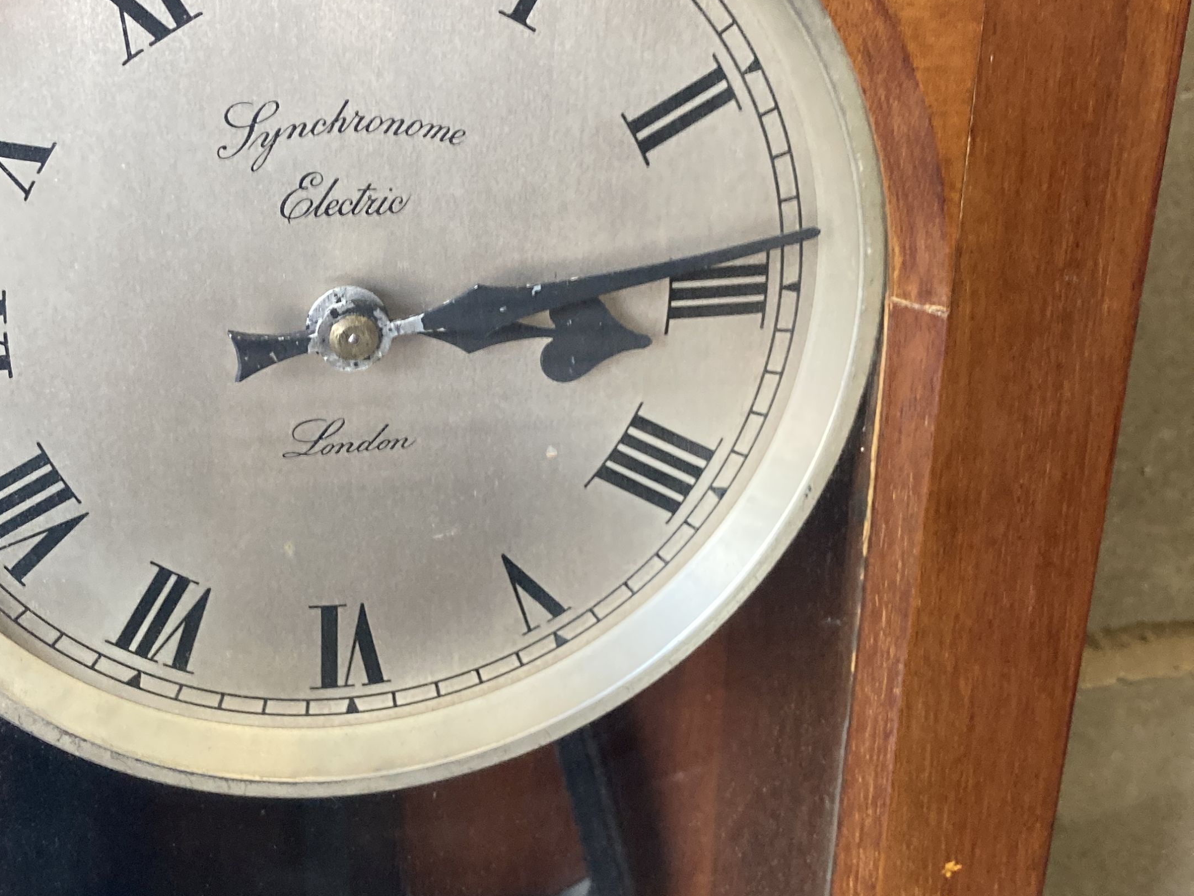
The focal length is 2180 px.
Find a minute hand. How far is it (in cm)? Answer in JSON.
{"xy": [553, 295], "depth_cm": 39.6}
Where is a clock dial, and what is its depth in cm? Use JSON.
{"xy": [330, 275], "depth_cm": 39.4}
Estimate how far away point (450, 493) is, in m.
0.412
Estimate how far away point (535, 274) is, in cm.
39.7
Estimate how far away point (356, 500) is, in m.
0.410
